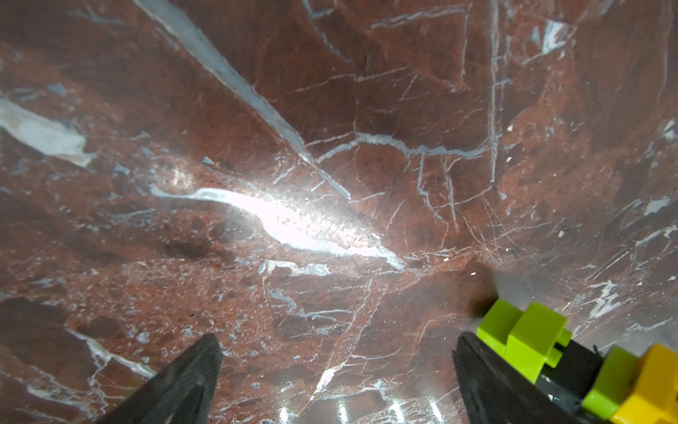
With depth held fixed, what translation aligns the gripper with the lime-green lego brick at [606, 396]? -> Move the gripper 14cm to the right and 5cm down.
